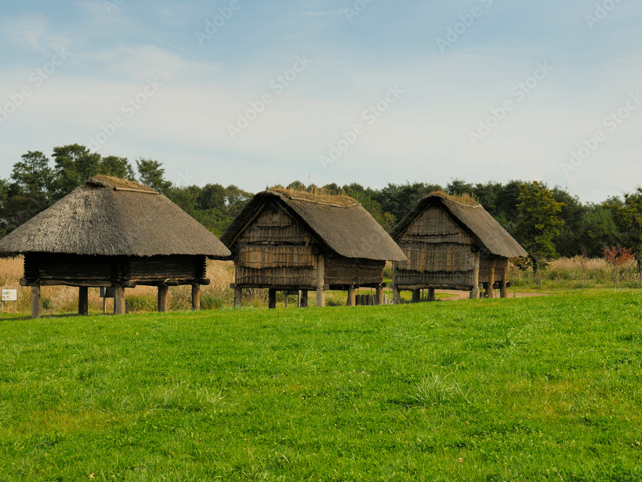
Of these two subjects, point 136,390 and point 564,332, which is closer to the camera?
point 136,390

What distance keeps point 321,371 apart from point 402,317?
4.68 m

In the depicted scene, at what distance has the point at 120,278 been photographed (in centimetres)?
2015

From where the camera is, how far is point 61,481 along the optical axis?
5760 millimetres

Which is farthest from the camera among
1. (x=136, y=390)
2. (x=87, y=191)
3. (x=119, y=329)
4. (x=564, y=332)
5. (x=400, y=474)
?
(x=87, y=191)

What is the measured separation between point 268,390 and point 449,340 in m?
3.57

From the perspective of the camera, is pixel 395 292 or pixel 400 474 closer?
pixel 400 474

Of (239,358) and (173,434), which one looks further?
(239,358)

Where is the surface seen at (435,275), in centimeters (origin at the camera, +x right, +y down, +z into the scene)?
(540, 162, 2974)

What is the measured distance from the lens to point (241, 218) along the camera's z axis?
82.4ft

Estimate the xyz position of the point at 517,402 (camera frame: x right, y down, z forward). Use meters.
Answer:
(2.22, 1.82, 7.14)

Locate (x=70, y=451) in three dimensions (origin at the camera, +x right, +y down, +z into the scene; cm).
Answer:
(-256, 214, 638)

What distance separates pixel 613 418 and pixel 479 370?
204 centimetres

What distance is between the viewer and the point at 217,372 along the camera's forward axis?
890cm

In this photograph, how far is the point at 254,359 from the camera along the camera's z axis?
9.42m

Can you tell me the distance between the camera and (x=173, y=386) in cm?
814

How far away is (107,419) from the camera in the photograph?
23.8 ft

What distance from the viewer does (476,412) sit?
696 centimetres

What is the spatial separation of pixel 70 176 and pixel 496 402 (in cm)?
5225

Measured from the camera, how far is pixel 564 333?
10.2 meters

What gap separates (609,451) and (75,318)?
13745mm

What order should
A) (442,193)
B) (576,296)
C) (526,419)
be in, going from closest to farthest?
(526,419), (576,296), (442,193)

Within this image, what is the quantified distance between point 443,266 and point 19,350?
2173 cm
